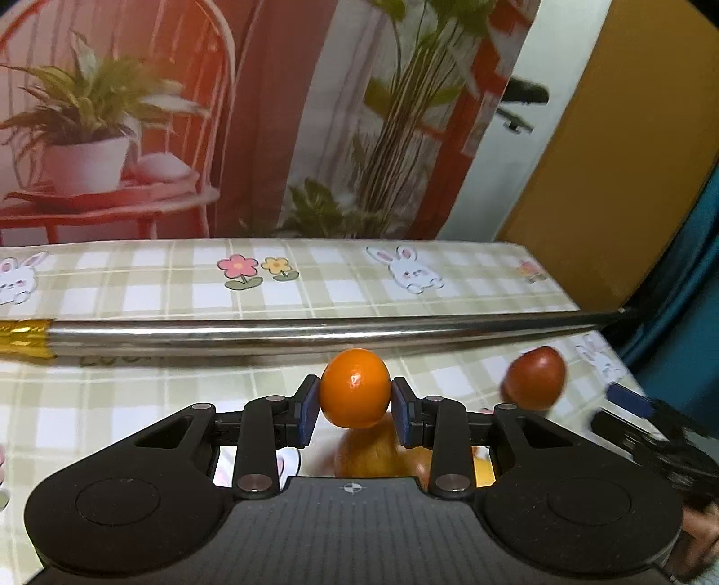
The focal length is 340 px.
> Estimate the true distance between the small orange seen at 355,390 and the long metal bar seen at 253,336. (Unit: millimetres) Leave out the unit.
129
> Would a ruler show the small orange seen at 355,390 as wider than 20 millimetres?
yep
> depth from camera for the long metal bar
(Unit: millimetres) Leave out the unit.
239
